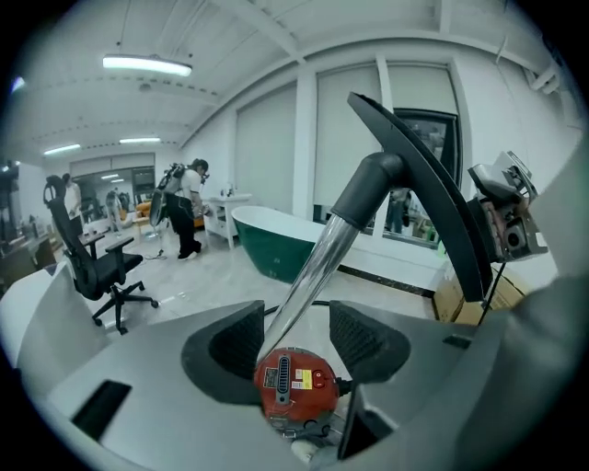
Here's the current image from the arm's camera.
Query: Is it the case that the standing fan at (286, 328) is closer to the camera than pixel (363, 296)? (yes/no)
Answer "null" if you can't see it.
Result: null
Query: Point to the bathtub. Answer "null" if you can't see it.
Result: (277, 244)
Query: What depth does the camera see the wand at (317, 258) at in meters? Answer "null" if you can't see it.
Result: 0.14 meters
Query: Can you tell how far pixel (211, 172) is from the camera in meters?
Result: 2.74 meters
